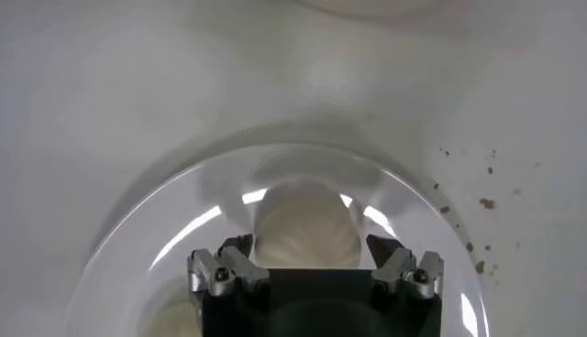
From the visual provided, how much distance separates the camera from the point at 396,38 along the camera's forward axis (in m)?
0.27

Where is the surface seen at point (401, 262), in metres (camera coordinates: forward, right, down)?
(0.168, 0.058, 0.050)

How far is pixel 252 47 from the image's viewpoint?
250mm

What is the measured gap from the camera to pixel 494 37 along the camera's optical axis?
0.906 feet

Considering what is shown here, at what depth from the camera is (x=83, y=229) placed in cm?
22.9

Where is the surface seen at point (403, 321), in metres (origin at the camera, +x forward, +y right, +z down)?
(0.130, 0.046, 0.065)

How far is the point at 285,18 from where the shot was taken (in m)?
0.25

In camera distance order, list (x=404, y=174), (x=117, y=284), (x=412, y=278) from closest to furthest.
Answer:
(x=412, y=278)
(x=117, y=284)
(x=404, y=174)

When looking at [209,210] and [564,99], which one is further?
[564,99]

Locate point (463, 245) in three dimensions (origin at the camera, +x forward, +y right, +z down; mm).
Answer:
(261, 144, 64)

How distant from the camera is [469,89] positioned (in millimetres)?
271

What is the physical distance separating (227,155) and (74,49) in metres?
0.15

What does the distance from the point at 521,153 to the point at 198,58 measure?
295mm

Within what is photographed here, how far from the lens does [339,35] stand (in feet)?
0.85

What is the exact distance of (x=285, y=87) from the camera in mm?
252

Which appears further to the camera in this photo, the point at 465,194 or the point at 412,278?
the point at 465,194

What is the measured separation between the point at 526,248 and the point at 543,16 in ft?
0.71

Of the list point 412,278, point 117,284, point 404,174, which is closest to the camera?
point 412,278

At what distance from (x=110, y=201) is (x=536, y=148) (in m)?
0.37

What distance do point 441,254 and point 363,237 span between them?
0.06 meters

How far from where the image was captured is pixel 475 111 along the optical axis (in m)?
0.27

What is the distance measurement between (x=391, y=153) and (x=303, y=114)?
8.3 cm

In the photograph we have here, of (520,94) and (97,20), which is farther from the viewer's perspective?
(520,94)
